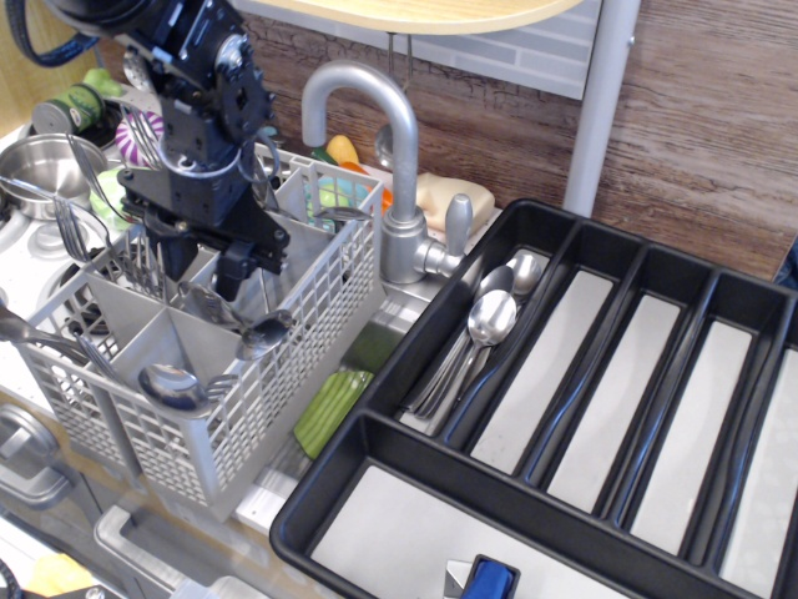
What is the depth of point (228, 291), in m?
0.450
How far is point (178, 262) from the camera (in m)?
0.468
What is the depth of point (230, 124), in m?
0.348
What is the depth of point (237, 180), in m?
0.411
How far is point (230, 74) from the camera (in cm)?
32.5
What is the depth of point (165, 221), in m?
0.430
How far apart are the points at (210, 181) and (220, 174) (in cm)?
0.6
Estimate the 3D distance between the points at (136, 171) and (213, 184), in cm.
6.7
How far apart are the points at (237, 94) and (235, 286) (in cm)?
13.5
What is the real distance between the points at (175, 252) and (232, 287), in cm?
4.4
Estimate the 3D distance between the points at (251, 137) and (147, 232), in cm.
9.8
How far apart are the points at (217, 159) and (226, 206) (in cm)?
4.3
